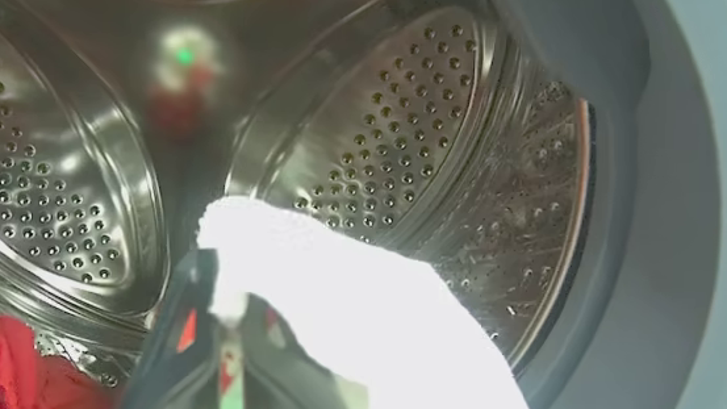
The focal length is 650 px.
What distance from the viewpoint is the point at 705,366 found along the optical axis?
6.78 inches

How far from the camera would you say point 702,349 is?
0.558 feet

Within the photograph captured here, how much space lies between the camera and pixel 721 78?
135 millimetres

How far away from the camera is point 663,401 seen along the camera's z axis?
0.594ft

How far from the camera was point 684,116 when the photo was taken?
14.8 centimetres

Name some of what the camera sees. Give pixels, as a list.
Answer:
- drum (19, 136)

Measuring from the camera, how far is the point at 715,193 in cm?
15.1

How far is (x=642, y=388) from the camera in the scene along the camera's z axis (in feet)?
0.614
